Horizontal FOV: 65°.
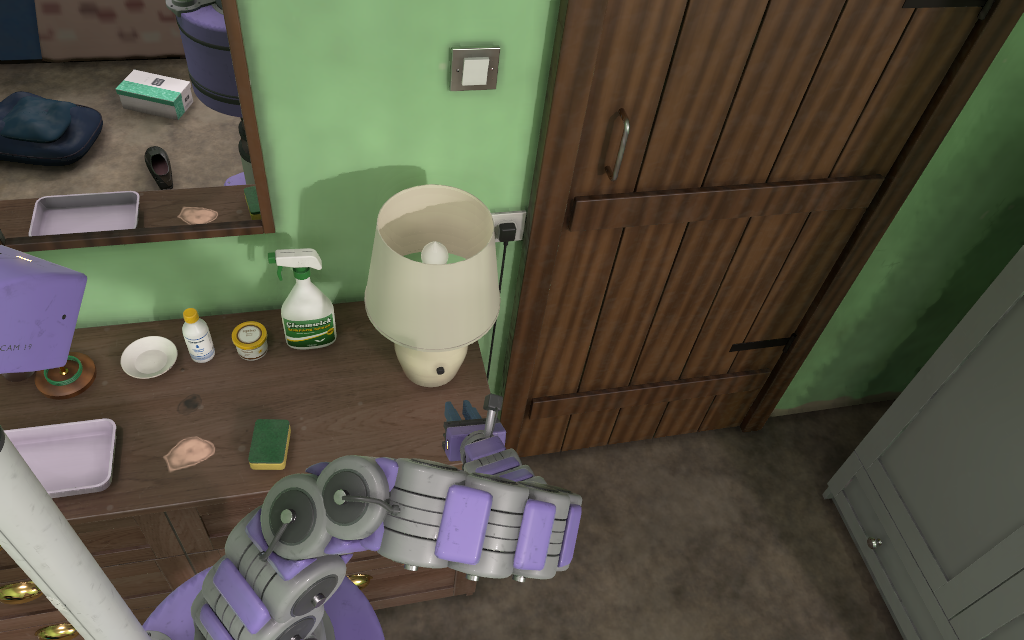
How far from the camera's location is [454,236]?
159.3 cm

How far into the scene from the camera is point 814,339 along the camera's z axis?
2.304 m

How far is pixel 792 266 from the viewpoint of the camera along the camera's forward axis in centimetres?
204.8

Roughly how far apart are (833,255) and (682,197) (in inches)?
21.99

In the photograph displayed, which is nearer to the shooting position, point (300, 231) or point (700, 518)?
point (300, 231)

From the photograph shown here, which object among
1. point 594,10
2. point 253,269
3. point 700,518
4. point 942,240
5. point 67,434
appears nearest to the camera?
point 594,10

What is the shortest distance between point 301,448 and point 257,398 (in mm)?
153

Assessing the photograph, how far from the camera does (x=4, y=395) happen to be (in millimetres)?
1576

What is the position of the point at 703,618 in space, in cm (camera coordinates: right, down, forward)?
(53.6, 83.6, 225.0)

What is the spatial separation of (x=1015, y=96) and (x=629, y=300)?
962 mm

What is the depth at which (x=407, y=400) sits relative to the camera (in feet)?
5.457

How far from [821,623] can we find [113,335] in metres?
1.991

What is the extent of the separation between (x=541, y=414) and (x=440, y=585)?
0.543 metres

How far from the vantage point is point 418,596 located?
6.877 feet

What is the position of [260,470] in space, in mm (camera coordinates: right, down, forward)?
(-478, 286, 1528)

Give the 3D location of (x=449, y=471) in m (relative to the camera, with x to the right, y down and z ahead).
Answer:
(-0.066, 0.161, 0.852)

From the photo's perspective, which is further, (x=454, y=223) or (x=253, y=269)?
(x=253, y=269)

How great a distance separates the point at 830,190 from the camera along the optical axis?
1825 millimetres

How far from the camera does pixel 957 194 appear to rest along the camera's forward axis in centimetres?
200.3

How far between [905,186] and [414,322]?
1.211m

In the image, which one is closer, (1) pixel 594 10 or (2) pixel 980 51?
(1) pixel 594 10

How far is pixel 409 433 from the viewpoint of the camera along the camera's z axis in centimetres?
161.3

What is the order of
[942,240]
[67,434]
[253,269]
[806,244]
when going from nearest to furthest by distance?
[67,434]
[253,269]
[806,244]
[942,240]
